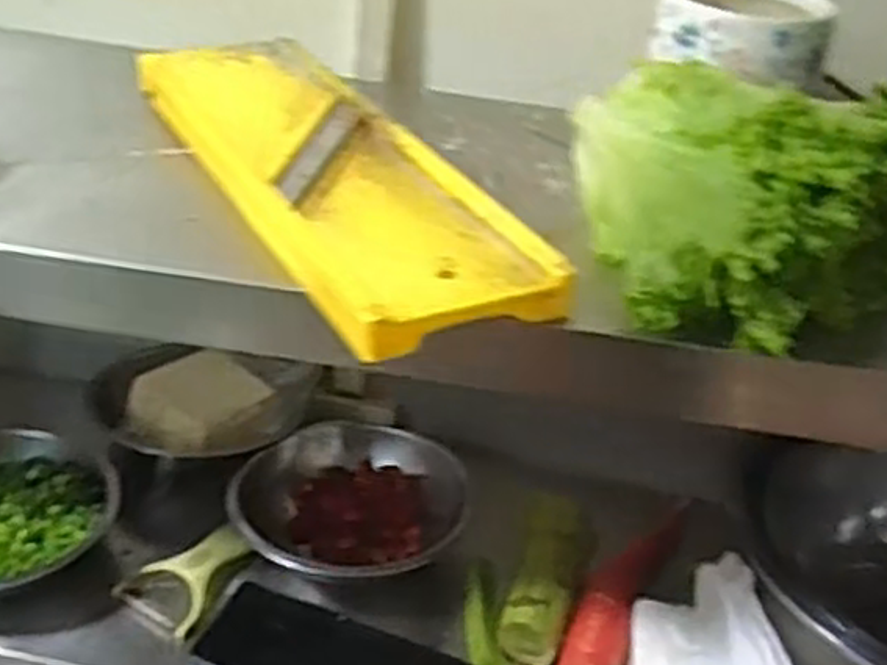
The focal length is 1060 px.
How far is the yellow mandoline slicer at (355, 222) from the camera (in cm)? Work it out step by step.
Endpoints: (141, 52), (477, 322)
True size ≈ 22.7 cm
Size in the image = √((477 − 141)² + (322 − 52)²) = 431 px
Distance = focal length × true size / size in the image = 1060 × 22.7 / 431 = 55.8 cm
